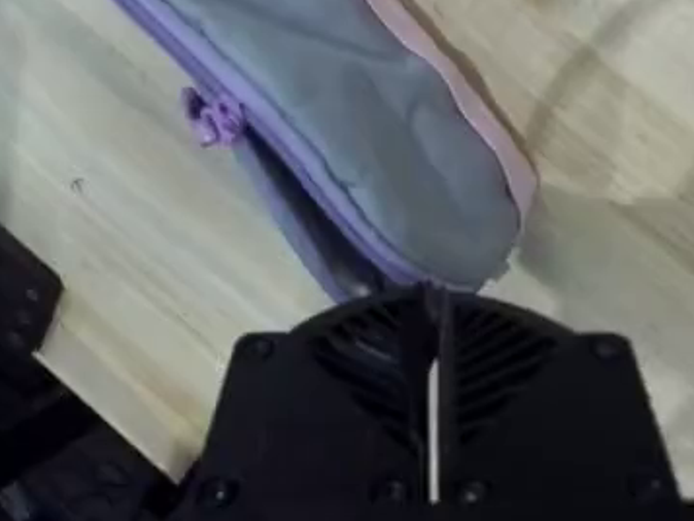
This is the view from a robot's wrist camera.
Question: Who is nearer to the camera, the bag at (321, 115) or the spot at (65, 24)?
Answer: Going with the bag at (321, 115).

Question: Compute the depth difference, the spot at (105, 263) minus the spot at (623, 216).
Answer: The gap is 15.1 centimetres.

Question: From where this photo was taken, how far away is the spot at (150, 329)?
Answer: Around 43.1 centimetres.

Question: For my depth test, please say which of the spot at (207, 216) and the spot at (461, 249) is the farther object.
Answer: That would be the spot at (207, 216).

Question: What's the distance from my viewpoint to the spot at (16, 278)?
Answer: About 45.5 centimetres.

